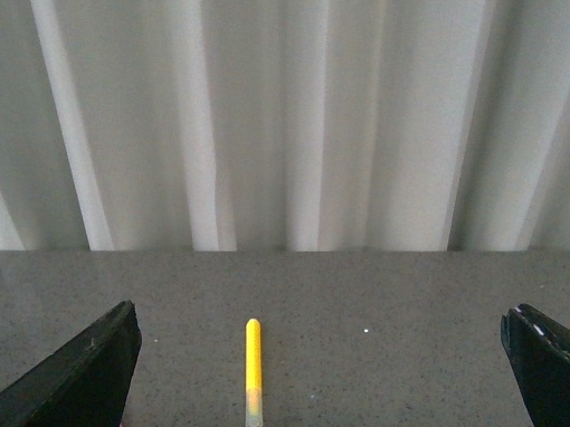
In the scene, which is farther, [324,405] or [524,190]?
[524,190]

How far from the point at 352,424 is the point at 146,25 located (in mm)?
501

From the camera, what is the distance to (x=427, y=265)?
63.0 centimetres

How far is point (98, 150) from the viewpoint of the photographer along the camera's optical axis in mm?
576

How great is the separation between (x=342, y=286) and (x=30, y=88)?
49.6 centimetres

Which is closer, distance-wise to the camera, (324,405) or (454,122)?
(324,405)

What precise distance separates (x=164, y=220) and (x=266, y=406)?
14.47 inches

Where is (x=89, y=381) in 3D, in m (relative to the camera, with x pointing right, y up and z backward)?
(-0.035, -0.030, -0.078)

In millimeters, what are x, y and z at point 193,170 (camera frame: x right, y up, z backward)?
(-125, 59, -607)

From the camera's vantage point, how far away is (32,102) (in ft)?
1.980

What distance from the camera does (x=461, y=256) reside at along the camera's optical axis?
0.651m

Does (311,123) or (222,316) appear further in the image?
(311,123)

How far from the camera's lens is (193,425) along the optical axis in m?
0.401

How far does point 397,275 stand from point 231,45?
1.206ft

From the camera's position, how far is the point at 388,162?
0.632 metres

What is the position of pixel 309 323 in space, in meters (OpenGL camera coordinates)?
(0.028, -0.129, -0.520)

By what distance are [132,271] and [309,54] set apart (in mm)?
370

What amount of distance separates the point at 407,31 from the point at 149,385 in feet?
1.607

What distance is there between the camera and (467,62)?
1.684 feet

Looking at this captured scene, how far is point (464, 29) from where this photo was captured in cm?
49.8

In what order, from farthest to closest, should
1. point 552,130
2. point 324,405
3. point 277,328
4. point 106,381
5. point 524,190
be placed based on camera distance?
point 524,190 → point 552,130 → point 277,328 → point 324,405 → point 106,381

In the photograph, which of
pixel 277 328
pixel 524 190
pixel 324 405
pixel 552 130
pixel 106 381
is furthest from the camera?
pixel 524 190

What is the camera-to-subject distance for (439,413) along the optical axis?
1.359 feet
